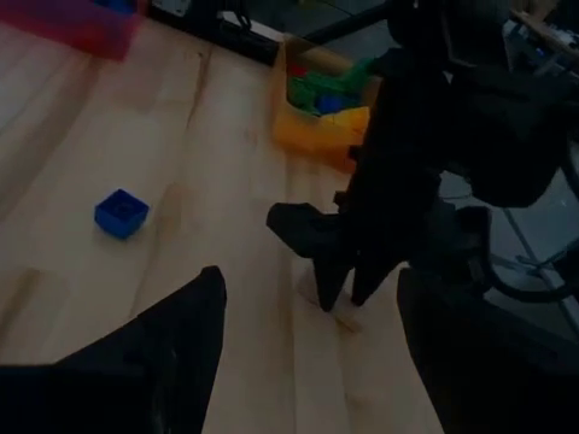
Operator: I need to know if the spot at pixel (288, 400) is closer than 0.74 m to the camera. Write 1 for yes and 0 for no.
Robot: 1
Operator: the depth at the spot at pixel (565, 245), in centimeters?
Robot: Its depth is about 264.4 cm.
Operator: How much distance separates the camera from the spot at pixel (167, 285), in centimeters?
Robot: The spot at pixel (167, 285) sits about 33.0 cm away.
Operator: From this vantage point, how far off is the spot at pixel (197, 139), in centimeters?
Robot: It's roughly 47.8 cm from the lens.
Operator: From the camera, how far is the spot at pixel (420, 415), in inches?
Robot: Approximately 13.7 in.
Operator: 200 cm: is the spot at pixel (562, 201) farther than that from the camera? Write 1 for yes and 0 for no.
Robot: 1
